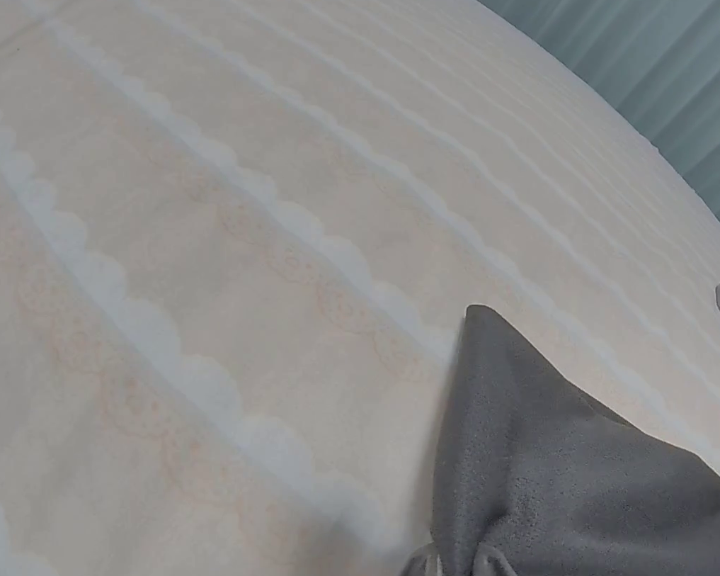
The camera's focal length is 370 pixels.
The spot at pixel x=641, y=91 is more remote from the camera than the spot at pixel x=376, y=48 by 69.6 centimeters.
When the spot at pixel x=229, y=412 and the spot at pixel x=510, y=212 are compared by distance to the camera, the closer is the spot at pixel x=229, y=412.
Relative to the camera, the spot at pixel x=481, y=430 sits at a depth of 11.5 centimeters.
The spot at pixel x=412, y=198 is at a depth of 20.5 centimeters.
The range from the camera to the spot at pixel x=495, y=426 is 12.0 centimeters.
